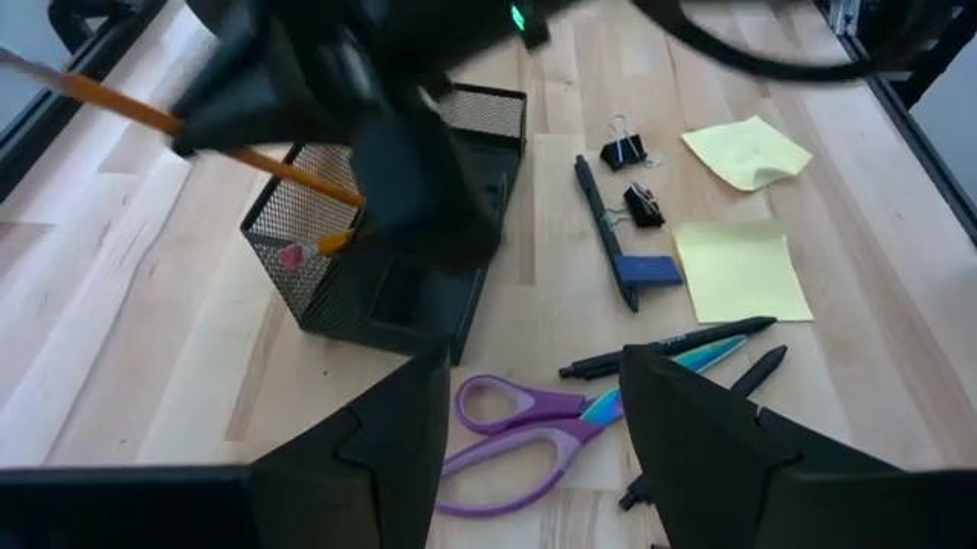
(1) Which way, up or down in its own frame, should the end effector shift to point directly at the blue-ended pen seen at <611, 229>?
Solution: Down
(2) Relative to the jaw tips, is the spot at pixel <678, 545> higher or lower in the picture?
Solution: Lower
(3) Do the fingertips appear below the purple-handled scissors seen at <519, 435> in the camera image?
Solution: Nope
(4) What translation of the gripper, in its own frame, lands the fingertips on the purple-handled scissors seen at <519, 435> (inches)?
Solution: 0.2in right / 4.7in down / 5.1in forward
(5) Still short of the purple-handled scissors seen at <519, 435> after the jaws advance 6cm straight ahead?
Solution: Yep
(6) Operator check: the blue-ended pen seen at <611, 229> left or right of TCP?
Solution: Right
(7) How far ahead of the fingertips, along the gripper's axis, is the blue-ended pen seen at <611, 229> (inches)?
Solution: 9.8in
